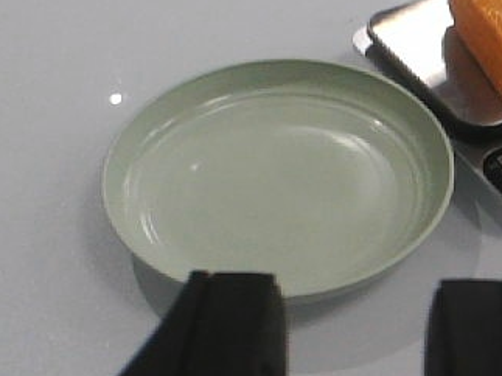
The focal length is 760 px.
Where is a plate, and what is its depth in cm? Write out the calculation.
Position in the image: (303, 171)
Edge pixels: (111, 149), (447, 202)
Size in the image = sqrt((447 - 111)^2 + (202 - 149)^2) = 340 px
Physical size: about 19.5 cm
Distance = focal length * physical size / size in the image = 760 * 19.5 / 340 = 43.6 cm
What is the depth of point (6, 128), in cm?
49.8
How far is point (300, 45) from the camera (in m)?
0.577
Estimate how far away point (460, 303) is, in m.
0.104
